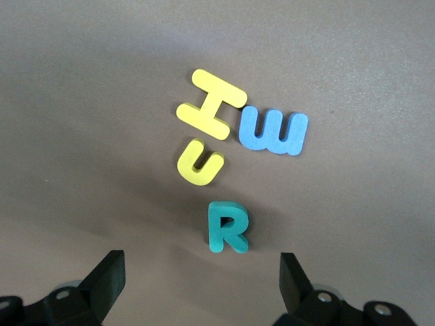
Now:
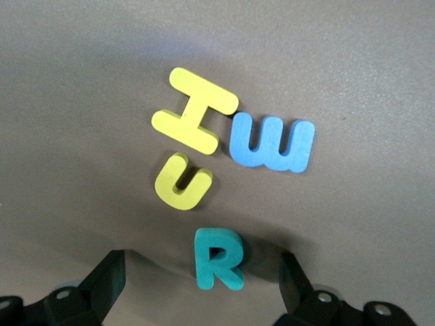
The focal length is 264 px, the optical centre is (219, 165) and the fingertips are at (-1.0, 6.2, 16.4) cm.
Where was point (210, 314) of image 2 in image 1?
[219, 273]
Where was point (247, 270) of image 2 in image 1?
[251, 237]
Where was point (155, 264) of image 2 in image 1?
[175, 230]
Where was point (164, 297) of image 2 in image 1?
[180, 258]
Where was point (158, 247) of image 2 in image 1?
[177, 216]
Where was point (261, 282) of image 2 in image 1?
[262, 246]
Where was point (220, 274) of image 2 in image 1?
[229, 239]
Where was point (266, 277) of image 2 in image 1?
[266, 243]
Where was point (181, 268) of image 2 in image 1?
[196, 233]
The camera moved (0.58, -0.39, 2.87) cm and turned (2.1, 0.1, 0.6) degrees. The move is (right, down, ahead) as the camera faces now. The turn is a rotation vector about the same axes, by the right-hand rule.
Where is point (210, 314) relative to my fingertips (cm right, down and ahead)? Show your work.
Same point in image 1: (219, 273)
Lens distortion: small
Corrected for the turn = (219, 273) rotated by (-2.1, -0.1, -0.6) degrees = (220, 284)
Parallax in y = 284 − 314 = -30 px
Pixels from centre = 284 − 165 = 119 px
Depth = (focal length × move down − pixels from centre × move ahead) ÷ parallax = (264 × (-0.39) − 119 × 2.87) ÷ (-30) = (-102.96 − 341.53) ÷ (-30) = -444.49 ÷ (-30) = 14.8 cm
Right of the camera = (x − centre x) × depth ÷ focal length = (210 − 219) × 14.8 ÷ 264 = -0.5 cm
Down from the camera = (y − centre y) × depth ÷ focal length = (314 − 165) × 14.8 ÷ 264 = 8.4 cm
Offset = (right, down, depth) − fingertips = (-0.5, 8.4, 14.8) − (-1.0, 6.2, 16.4) = (0.5, 2.2, -1.6) cm
Would closing now pinch that exact spot? no
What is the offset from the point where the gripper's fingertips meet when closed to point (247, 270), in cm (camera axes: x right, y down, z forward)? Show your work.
Same point in image 1: (251, 237)
Lens distortion: small
Corrected for the turn = (251, 237) rotated by (-2.1, -0.1, -0.6) degrees = (252, 247)
Parallax in y = 247 − 270 = -23 px
Pixels from centre = 247 − 165 = 82 px
Depth = (focal length × move down − pixels from centre × move ahead) ÷ parallax = (264 × (-0.39) − 82 × 2.87) ÷ (-23) = (-102.96 − 235.34) ÷ (-23) = -338.3 ÷ (-23) = 14.7 cm
Right of the camera = (x − centre x) × depth ÷ focal length = (247 − 219) × 14.7 ÷ 264 = 1.6 cm
Down from the camera = (y − centre y) × depth ÷ focal length = (270 − 165) × 14.7 ÷ 264 = 5.8 cm
Offset = (right, down, depth) − fingertips = (1.6, 5.8, 14.7) − (-1.0, 6.2, 16.4) = (2.6, -0.4, -1.7) cm
Would closing now pinch that exact spot? maybe
